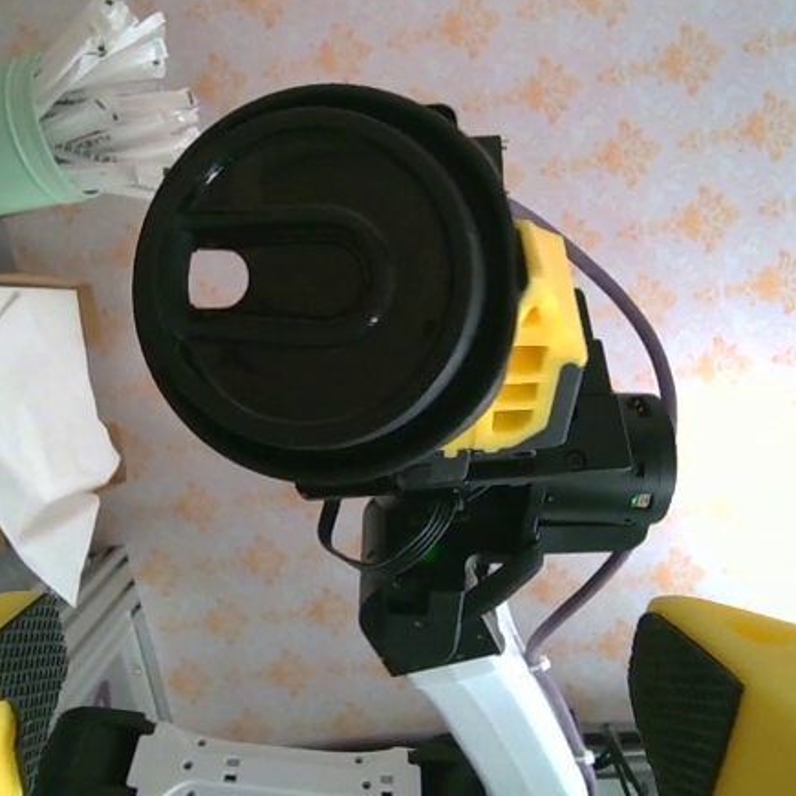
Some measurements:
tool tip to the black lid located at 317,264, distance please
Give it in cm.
8.2 cm
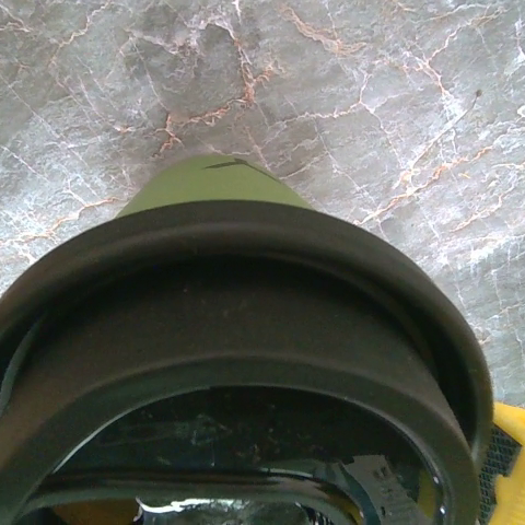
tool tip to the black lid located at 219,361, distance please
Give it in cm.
4.4 cm
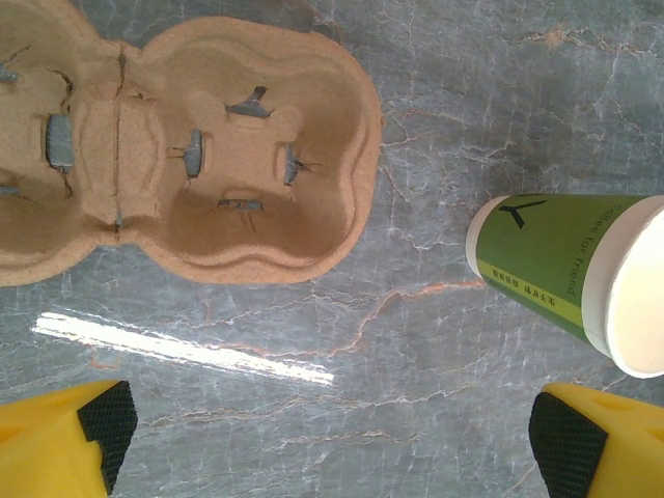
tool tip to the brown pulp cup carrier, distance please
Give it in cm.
14.7 cm
